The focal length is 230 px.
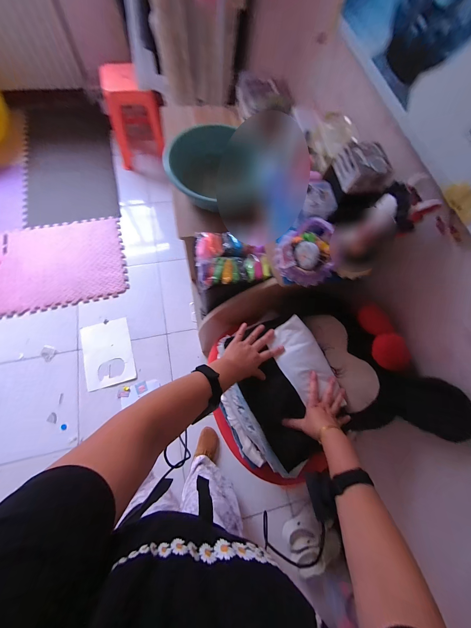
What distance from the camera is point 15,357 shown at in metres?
1.404

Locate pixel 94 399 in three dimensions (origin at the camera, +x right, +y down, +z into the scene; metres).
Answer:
(-0.816, 0.496, 1.331)

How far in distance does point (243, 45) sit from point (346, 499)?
2.004 meters

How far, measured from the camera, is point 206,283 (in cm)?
59.8

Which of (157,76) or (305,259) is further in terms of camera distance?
(157,76)

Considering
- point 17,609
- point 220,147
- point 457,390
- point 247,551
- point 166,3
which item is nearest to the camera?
point 17,609

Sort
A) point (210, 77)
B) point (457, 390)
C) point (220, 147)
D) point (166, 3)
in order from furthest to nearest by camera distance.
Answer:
point (210, 77), point (166, 3), point (220, 147), point (457, 390)

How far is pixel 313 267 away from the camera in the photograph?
0.525 metres

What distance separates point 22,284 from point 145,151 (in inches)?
51.55

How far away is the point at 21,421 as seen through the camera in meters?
1.302

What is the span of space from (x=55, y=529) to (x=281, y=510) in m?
1.409

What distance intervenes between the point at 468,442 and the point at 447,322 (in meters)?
0.260

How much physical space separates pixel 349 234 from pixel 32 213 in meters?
2.118

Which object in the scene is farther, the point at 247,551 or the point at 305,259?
the point at 305,259

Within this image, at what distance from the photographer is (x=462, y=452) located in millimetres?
512

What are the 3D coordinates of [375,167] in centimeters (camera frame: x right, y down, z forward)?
(28.3, -29.7, 46.5)

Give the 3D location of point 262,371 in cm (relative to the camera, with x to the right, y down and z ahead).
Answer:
(6.7, 14.3, 57.4)

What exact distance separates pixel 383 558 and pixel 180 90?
2030 mm

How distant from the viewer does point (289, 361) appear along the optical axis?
1.894 feet

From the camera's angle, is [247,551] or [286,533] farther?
[286,533]

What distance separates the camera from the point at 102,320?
148.2cm

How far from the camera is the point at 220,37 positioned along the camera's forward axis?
127.1 cm

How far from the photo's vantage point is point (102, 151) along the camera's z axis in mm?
1833
